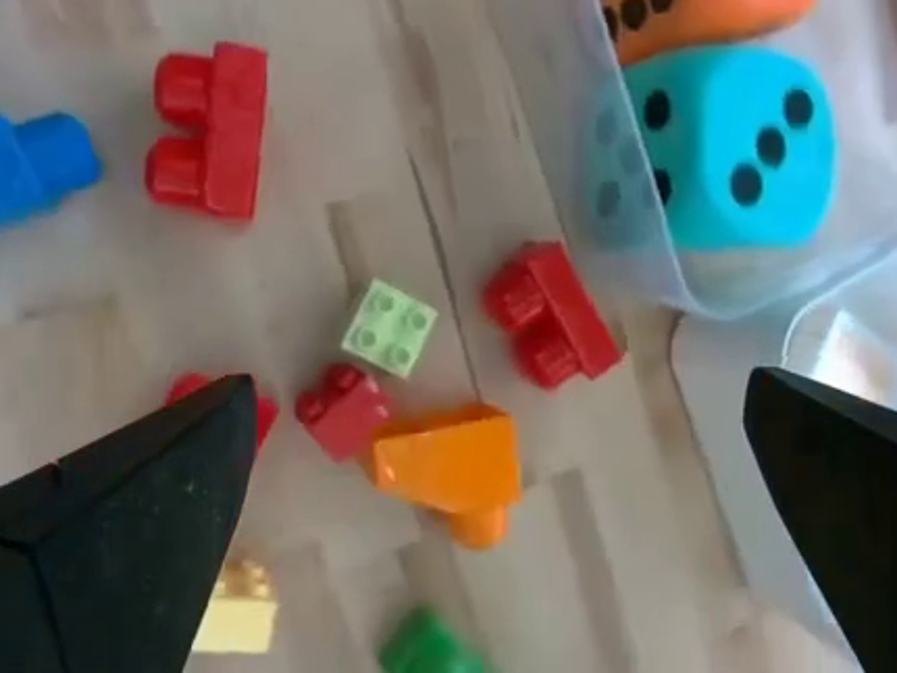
### Which edge of the image, right or left, is the gripper closer to than the small yellow block seen at column 242, row 607 is?
Right

### Which of the red two-stud block seen at column 211, row 90 or the small yellow block seen at column 242, row 607 sits with a smaller gap to the image's upper border?
The red two-stud block

### Tapping the small yellow block seen at column 242, row 607 on its left edge sends it which way, away from the centre or toward the centre of the image?
Toward the centre

### After a horizontal flip of this frame, like a selfie preview, where would the red two-stud block seen at column 211, row 90 appear: left or right?
Right

